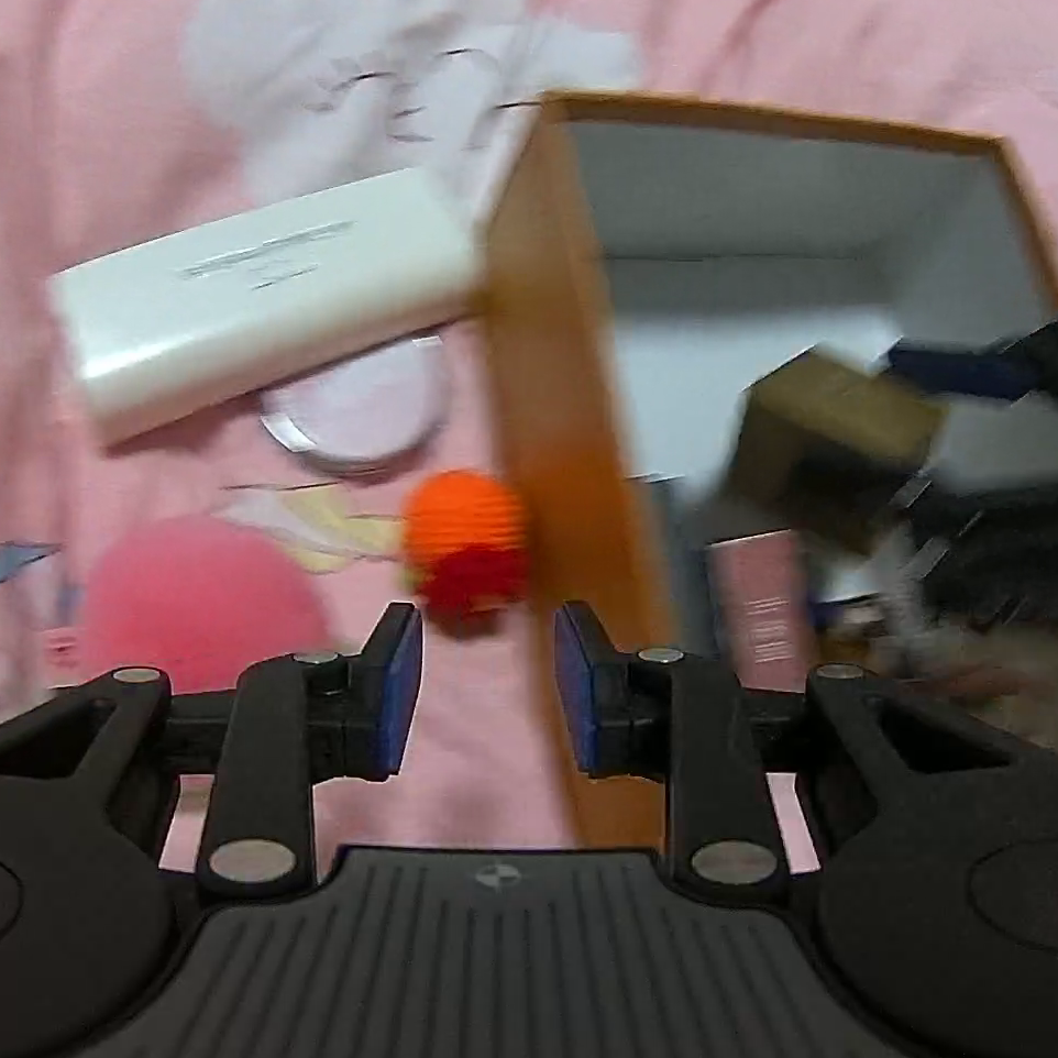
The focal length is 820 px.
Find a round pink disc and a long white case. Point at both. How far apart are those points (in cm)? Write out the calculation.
Round pink disc: at (360, 407), depth ≈ 30.9 cm
Long white case: at (265, 299), depth ≈ 28.2 cm
Offset in the image plane ≈ 4.9 cm
Depth offset = 30.9 - 28.2 = 2.7 cm
Straight-line distance = √(offset in the image plane² + depth offset²) = √(4.9² + 2.7²) = 5.6 cm
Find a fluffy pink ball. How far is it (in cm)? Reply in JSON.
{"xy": [199, 606], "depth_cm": 20.9}
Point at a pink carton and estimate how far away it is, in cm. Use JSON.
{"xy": [760, 606], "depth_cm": 23.3}
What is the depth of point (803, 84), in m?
0.385
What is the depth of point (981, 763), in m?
0.070
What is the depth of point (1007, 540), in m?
0.177
